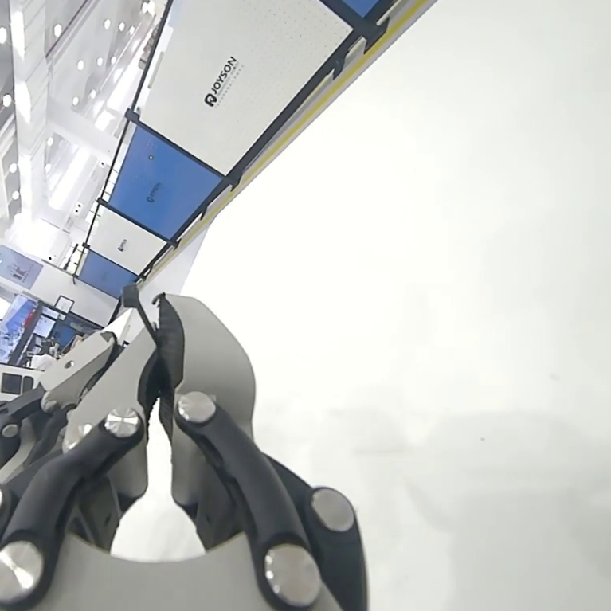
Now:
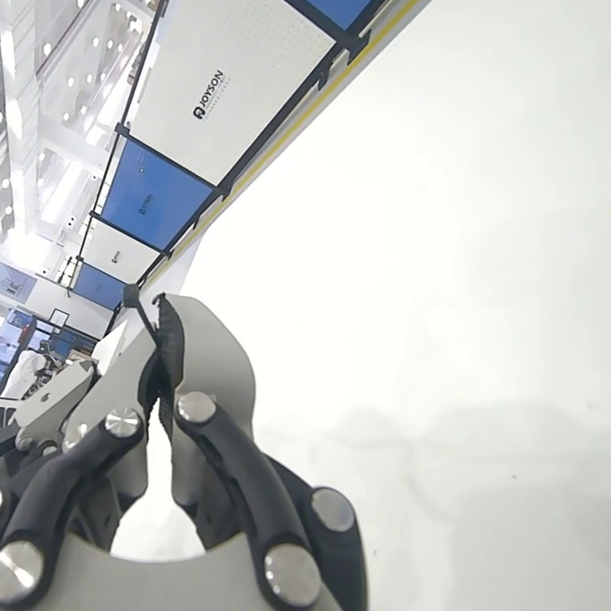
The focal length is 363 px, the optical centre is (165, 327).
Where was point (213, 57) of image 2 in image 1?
[227, 43]
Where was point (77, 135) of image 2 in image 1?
[86, 120]
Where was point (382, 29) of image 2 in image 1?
[400, 17]
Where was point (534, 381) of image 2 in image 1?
[515, 361]
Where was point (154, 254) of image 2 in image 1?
[161, 243]
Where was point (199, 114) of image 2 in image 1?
[211, 101]
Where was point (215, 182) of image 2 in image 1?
[224, 172]
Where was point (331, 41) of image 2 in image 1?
[348, 28]
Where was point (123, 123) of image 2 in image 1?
[133, 109]
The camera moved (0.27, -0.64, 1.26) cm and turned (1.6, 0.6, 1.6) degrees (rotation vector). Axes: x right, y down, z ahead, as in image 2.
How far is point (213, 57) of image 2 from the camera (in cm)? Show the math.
In image 1: (227, 43)
Lens distortion: small
Without the rotation = (227, 43) rotated by (-1.6, -0.6, -1.6) degrees = (214, 58)
Shift in x = 214 − 213 = 1 px, too small to triangulate
Depth ≈ 226.2 cm
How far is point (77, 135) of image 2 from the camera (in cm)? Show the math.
In image 1: (86, 120)
Lens distortion: small
Without the rotation = (86, 120) rotated by (-1.6, -0.6, -1.6) degrees = (78, 135)
Shift in x = 78 − 77 = 1 px, too small to triangulate
Depth ≈ 597.9 cm
